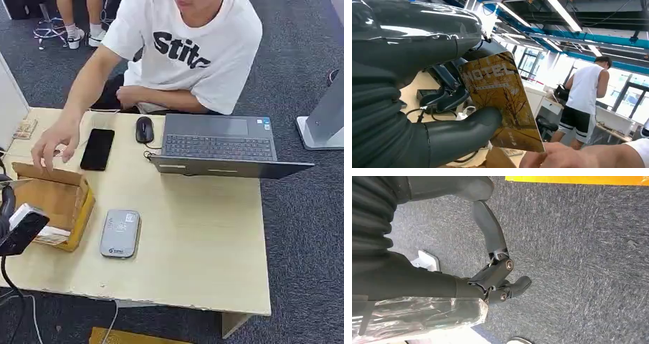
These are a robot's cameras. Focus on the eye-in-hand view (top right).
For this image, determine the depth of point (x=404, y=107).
22.0 inches
